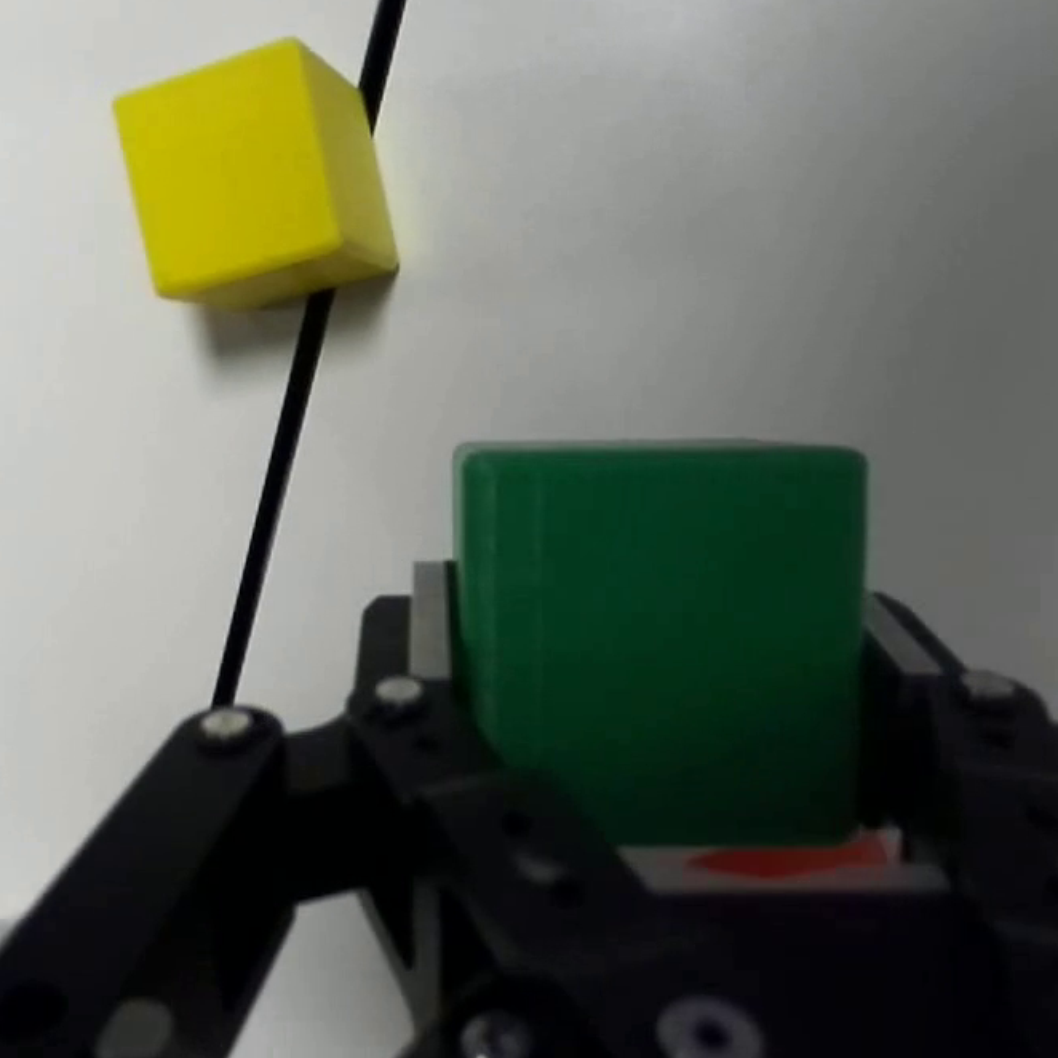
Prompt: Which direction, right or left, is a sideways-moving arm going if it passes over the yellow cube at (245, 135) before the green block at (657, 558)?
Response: right

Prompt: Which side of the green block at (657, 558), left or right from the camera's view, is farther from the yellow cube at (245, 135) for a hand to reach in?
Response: right

